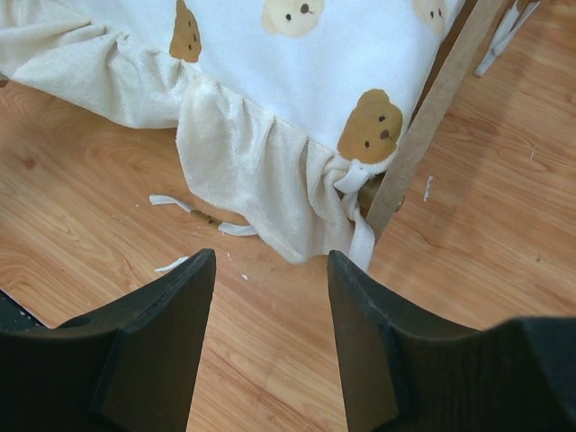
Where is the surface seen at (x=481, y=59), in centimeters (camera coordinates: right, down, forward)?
(19.9, -15.7, 35.3)

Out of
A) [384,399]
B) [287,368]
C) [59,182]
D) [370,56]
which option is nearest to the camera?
[384,399]

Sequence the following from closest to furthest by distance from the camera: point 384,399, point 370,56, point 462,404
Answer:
point 462,404 → point 384,399 → point 370,56

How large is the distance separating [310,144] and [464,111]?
22.8 cm

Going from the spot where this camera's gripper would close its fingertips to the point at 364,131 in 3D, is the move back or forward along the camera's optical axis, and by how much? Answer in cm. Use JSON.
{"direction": "forward", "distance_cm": 3.9}

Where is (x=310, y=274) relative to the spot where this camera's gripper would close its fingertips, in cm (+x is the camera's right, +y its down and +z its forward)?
(2.8, 3.4, 16.3)

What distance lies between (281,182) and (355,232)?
5.5cm

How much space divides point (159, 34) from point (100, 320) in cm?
22.2

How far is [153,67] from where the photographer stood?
0.238 m

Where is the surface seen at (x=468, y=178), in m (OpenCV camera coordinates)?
(0.169, -0.032, 0.321)

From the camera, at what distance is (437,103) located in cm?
18.2

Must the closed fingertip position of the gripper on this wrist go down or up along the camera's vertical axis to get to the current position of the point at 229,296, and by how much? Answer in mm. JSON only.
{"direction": "down", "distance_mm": 55}

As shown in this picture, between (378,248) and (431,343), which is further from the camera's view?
(378,248)

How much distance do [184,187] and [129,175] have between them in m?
0.064

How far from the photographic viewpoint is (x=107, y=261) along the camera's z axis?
1.105 feet

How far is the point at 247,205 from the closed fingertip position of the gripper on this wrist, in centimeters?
9.4

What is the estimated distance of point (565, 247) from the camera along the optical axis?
11.61 inches

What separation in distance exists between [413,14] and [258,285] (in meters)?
0.233

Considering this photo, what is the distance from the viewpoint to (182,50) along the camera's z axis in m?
0.231

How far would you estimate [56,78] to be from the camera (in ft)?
0.816

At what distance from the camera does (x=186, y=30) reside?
22.1 cm

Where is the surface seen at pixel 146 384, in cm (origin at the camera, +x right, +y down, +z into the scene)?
(-3.1, 3.8, 7.6)

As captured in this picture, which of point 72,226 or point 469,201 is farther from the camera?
point 72,226

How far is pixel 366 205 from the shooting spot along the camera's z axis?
0.661ft

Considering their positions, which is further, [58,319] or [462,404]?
[58,319]

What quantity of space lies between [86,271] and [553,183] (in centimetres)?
44.2

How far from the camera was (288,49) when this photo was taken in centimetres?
18.7
